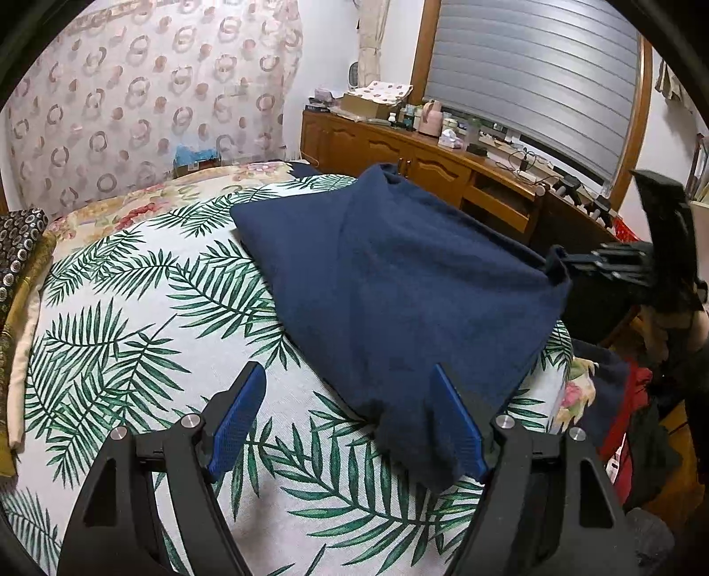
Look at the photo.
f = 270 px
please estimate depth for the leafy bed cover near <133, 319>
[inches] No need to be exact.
approx. 7 inches
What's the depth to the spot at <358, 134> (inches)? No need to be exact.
approx. 59 inches
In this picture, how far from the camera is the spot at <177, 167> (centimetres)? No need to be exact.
approx. 140 centimetres
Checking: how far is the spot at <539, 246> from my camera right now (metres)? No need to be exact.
approx. 0.65 metres
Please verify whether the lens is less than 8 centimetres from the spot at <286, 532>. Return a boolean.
false
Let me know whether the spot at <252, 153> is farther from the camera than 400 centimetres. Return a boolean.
false
